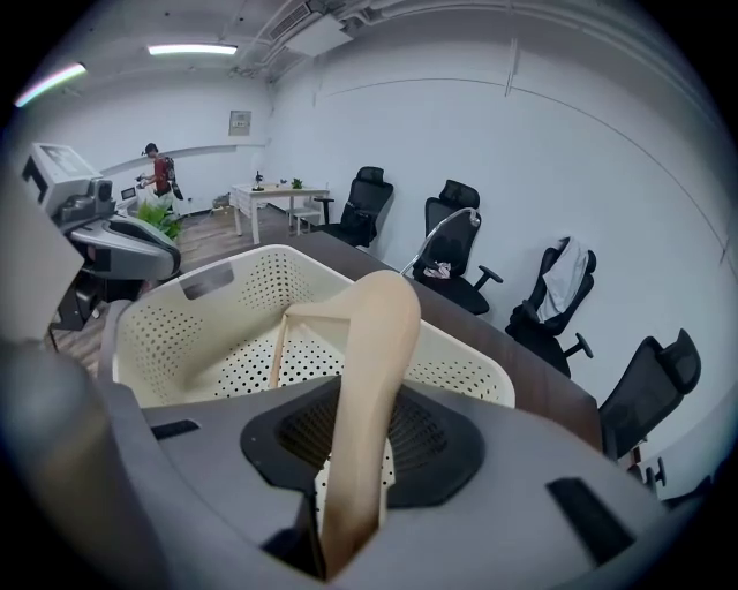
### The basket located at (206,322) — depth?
19.6 cm, roughly.

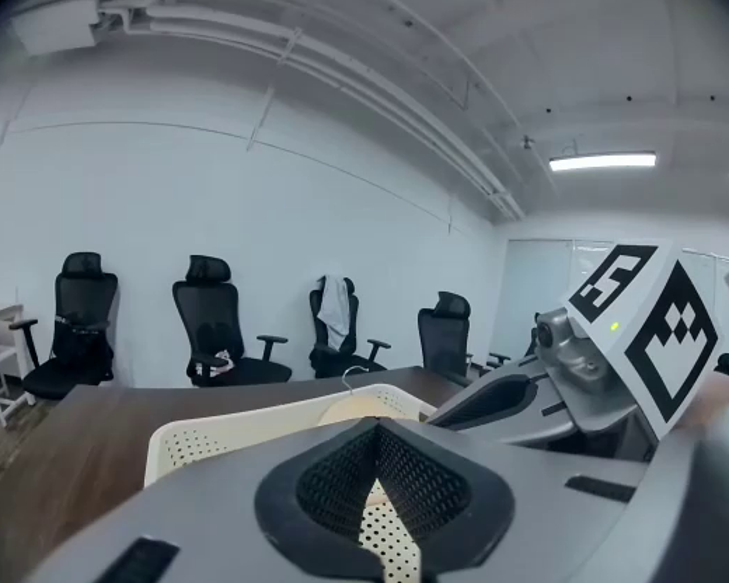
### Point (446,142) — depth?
192.0 cm, roughly.

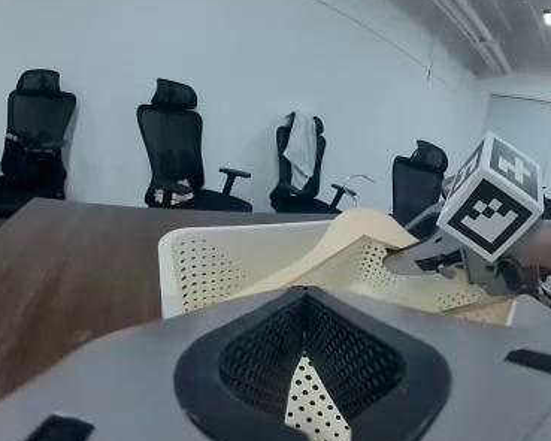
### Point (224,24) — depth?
123.2 cm, roughly.

